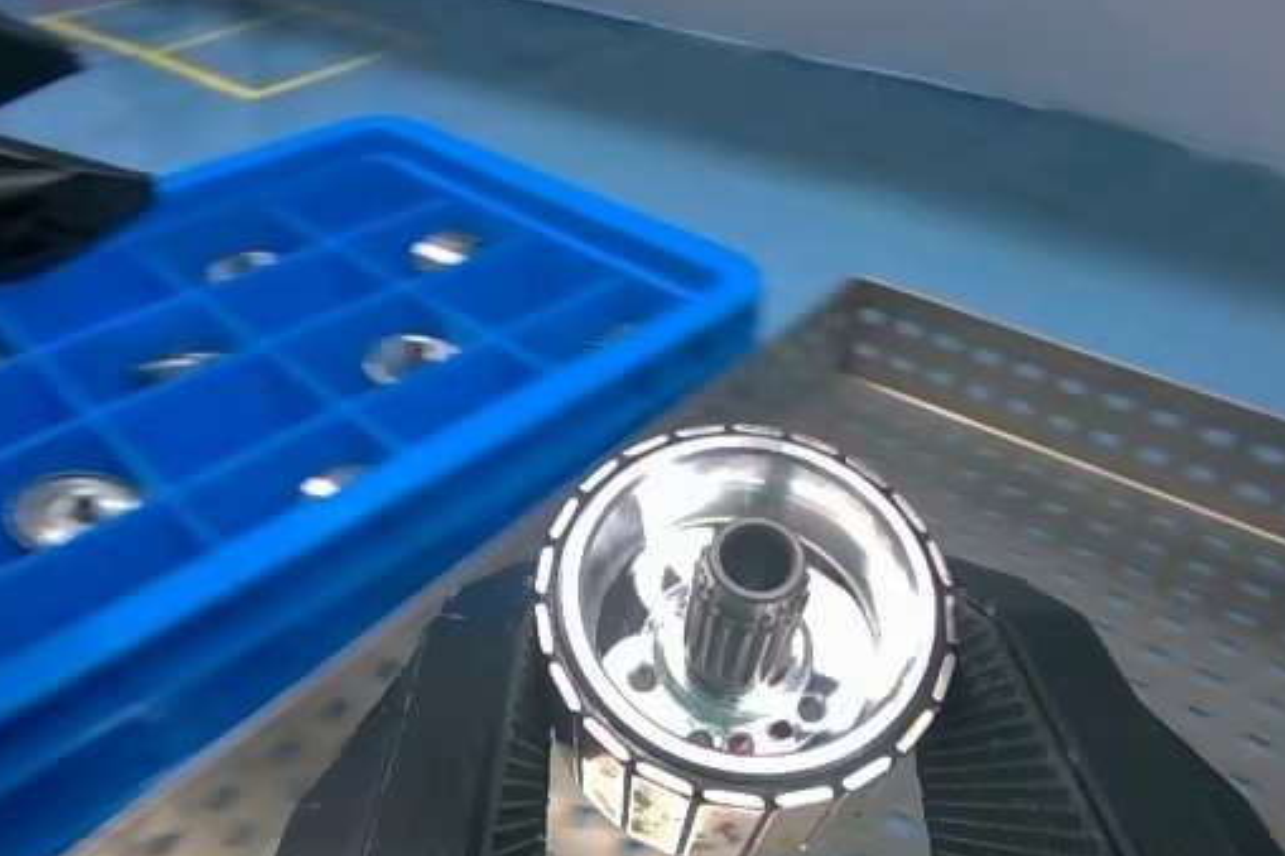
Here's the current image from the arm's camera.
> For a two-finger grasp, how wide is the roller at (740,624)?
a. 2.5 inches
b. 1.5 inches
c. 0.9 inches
b. 1.5 inches
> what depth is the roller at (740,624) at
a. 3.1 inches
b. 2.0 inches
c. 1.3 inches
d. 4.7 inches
a. 3.1 inches
